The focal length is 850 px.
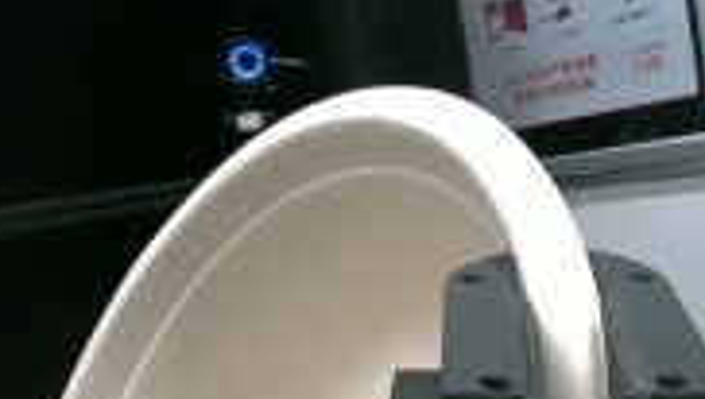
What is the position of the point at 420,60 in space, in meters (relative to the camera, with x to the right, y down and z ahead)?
(0.129, -0.251, 1.553)

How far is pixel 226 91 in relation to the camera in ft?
5.064

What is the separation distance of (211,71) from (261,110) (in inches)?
4.21

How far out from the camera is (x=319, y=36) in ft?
5.232

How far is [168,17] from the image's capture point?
1.489 metres

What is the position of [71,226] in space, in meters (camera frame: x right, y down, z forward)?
(-0.423, 0.046, 1.372)

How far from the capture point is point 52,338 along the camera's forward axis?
1343 millimetres

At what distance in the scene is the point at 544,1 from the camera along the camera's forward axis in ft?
5.167

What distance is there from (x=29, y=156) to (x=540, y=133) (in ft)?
2.941

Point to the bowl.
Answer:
[300, 389]

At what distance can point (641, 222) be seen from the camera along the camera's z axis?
1.520m

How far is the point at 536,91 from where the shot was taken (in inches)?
64.01

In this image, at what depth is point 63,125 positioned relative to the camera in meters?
1.367

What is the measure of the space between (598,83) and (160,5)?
2.518ft

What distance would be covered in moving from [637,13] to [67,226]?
99.8 cm
